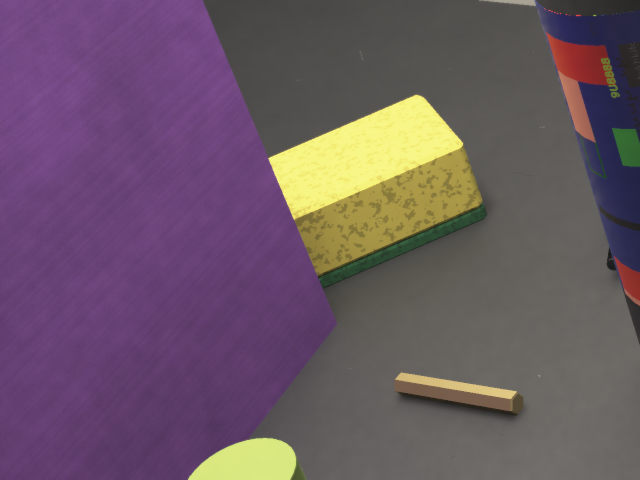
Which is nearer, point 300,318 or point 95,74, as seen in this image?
point 95,74

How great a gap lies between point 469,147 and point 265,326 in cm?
18.8

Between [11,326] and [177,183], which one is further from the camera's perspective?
[177,183]

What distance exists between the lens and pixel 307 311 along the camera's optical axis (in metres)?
0.62

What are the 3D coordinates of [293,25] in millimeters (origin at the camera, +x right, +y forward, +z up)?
(-18, 979, 142)

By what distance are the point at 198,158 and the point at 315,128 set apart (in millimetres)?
265

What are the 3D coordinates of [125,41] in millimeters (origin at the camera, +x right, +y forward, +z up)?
(-70, 529, 71)

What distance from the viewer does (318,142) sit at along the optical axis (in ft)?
2.30

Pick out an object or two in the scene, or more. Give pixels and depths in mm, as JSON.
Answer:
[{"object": "sponge", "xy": [378, 189], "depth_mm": 648}]

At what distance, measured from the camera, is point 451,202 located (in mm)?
658

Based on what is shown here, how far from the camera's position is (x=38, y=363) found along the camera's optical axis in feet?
1.61

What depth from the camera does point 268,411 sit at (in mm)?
593

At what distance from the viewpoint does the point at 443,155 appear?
2.127 feet

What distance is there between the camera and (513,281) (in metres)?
0.61

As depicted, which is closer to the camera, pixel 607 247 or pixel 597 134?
pixel 597 134

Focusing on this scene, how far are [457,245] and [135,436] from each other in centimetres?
19.1

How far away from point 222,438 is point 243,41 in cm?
46.6

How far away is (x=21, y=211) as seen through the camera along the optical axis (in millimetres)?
487
